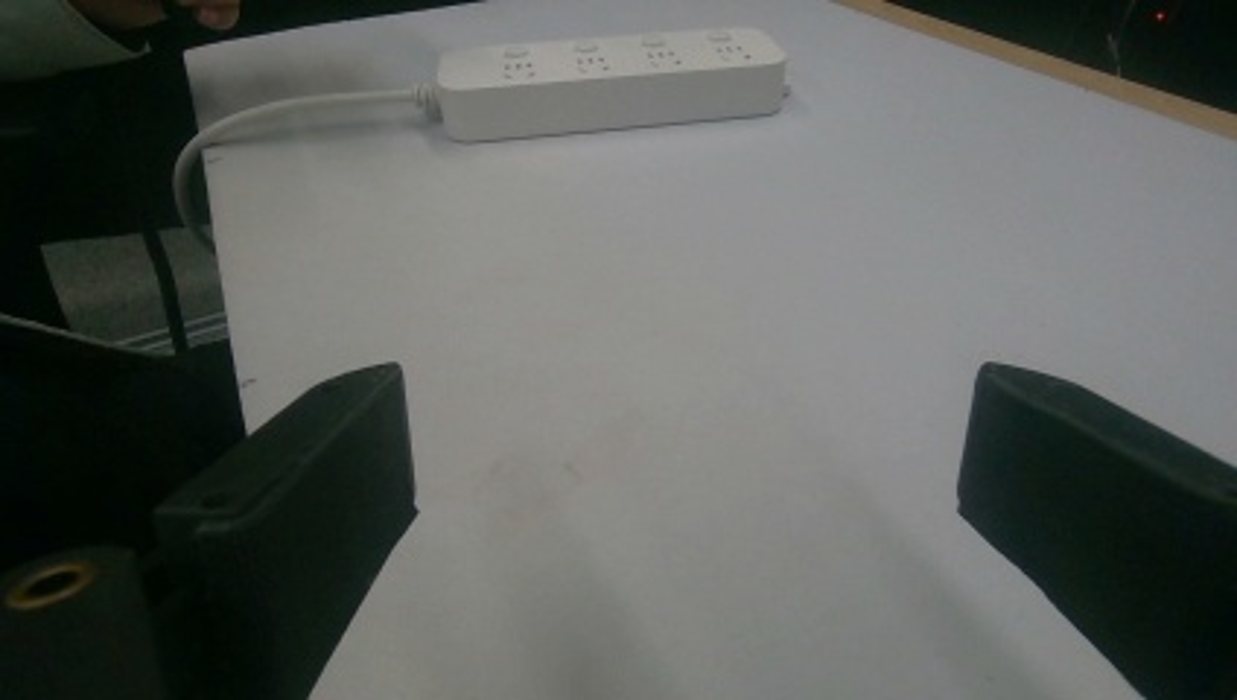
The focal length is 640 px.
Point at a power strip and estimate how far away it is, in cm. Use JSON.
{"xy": [547, 88], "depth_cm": 34.7}
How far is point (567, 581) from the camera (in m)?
0.170
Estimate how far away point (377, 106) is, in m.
0.394
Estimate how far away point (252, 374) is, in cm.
22.7
